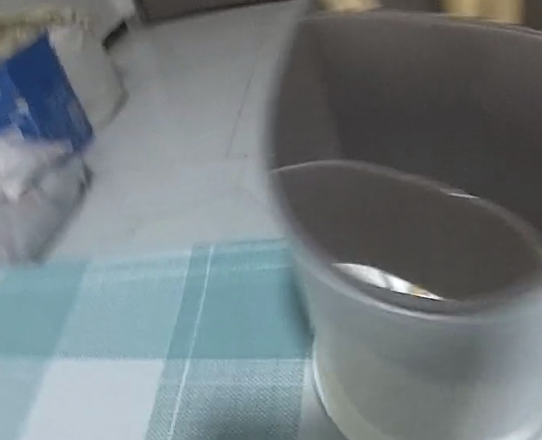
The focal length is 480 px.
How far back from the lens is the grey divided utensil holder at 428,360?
100 mm
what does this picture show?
a blurry close view of a grey divided container on a teal and white checked cloth, with a pale floor behind it.
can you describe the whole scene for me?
a grey container with a divided opening stands on a teal and white checked cloth, filling much of the right side. behind it is a pale floor, with something blue and some whitish bags or bundles at the left. the picture is rather blurry, and a bit of something tan shows at the top edge.
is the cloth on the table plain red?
no, it's teal and white checked
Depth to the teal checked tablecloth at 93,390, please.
211 mm
